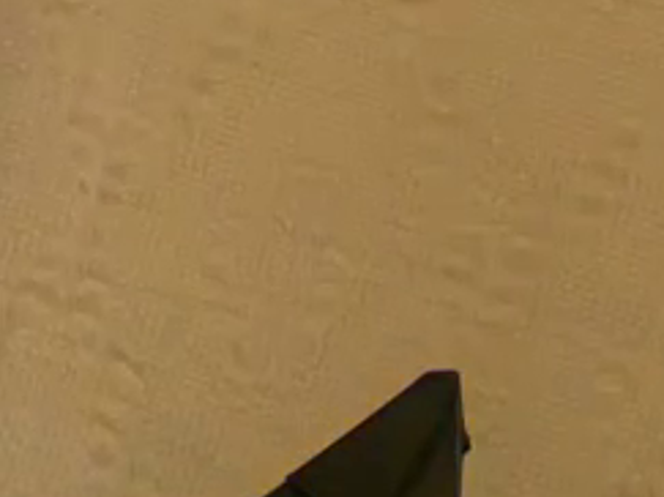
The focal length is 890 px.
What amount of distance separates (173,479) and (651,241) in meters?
0.090

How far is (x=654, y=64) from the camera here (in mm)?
142

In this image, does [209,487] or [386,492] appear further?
[209,487]

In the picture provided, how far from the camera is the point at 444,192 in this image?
14.8 cm

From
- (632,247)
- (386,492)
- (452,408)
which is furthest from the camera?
(632,247)

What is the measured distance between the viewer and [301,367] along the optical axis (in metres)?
0.152

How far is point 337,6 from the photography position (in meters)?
0.153

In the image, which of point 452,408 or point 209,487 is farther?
point 209,487

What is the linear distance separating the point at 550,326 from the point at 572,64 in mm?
44

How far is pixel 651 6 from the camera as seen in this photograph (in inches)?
5.59

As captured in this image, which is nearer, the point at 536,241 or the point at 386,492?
the point at 386,492

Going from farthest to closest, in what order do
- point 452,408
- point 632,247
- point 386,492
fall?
point 632,247 > point 452,408 > point 386,492

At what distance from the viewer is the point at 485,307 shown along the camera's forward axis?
0.479 feet

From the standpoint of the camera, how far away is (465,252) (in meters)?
0.147

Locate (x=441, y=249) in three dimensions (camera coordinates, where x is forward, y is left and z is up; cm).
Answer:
(14.8, -1.9, 0.0)

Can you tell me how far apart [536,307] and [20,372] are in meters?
0.089

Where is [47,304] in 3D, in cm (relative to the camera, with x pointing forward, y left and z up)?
(16.2, 4.8, -1.0)

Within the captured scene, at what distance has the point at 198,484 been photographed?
0.507 feet

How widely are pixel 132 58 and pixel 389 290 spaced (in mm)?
60

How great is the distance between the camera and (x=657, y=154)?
141 millimetres

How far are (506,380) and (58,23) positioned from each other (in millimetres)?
98

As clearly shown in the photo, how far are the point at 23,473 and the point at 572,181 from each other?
0.348ft

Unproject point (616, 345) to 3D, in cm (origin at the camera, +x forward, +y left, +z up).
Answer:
(14.1, -4.7, -1.6)
